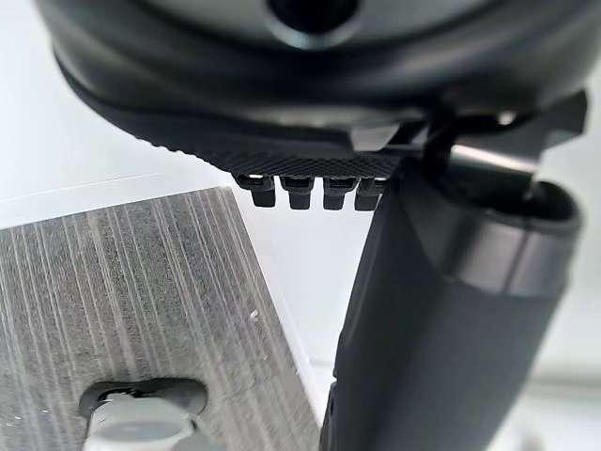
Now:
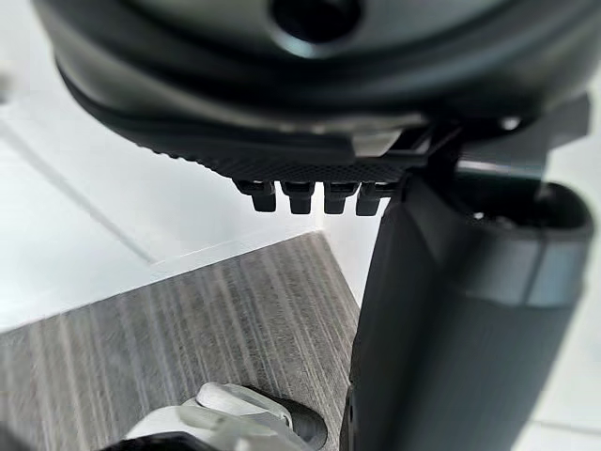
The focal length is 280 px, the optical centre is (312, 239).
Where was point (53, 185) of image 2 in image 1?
out of view
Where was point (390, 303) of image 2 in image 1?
on the gripper
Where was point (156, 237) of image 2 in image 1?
out of view
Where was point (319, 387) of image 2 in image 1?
[205, 353]
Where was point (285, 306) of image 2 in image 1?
[174, 266]
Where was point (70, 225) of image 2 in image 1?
out of view
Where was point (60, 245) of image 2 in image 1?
out of view
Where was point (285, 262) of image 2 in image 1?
[181, 217]
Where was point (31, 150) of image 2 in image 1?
out of view
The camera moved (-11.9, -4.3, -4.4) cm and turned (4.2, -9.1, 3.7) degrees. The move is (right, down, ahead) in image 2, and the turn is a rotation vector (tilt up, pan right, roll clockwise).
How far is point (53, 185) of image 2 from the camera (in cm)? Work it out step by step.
Match in image 1: out of view, so can't triangulate
Estimated depth ≈ 29.4 cm
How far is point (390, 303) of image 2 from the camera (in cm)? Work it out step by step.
Match in image 1: it moves with the camera, so can't triangulate
Estimated depth ≈ 6.1 cm
